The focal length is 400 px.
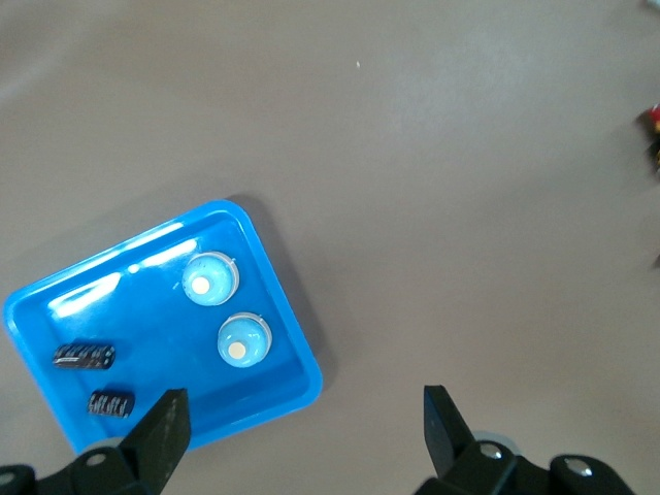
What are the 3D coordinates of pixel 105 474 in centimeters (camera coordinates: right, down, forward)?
(-5.6, 5.6, 9.7)

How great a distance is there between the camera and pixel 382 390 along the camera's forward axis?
497 mm

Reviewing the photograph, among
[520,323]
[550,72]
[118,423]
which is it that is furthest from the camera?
[118,423]

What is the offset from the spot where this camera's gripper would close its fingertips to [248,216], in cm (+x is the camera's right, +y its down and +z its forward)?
(-8.2, -9.6, 27.7)

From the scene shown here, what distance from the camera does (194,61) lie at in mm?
446

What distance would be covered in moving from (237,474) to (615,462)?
0.482 meters

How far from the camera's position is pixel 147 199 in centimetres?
47.3

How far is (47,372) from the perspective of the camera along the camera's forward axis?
18.77 inches

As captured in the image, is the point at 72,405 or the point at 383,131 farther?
the point at 72,405

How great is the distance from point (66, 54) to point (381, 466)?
0.628m

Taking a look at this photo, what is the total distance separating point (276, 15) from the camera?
43.4 cm

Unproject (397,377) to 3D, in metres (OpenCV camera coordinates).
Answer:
(0.080, 0.159, 0.493)

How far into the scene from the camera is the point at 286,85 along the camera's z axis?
445mm

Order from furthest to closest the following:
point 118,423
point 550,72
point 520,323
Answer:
point 118,423, point 520,323, point 550,72

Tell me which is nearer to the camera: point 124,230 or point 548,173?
point 548,173

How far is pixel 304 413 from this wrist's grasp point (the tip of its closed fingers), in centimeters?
37.6

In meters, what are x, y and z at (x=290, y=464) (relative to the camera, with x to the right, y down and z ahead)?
(-0.055, 0.283, 0.521)

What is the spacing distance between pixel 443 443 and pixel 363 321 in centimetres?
36.4

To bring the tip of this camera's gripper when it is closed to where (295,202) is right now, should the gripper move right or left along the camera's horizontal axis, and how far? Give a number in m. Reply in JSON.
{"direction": "left", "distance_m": 0.032}

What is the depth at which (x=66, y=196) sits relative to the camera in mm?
477

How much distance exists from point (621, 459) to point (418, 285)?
341 mm

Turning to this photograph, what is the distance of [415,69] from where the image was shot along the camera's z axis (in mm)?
435

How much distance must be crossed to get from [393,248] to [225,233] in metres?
0.199

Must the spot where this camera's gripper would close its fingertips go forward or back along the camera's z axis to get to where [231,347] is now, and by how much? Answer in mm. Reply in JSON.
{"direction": "forward", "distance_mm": 285}

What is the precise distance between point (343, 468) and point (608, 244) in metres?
0.425

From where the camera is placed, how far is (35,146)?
1.541 feet

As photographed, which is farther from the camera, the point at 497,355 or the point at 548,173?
the point at 497,355
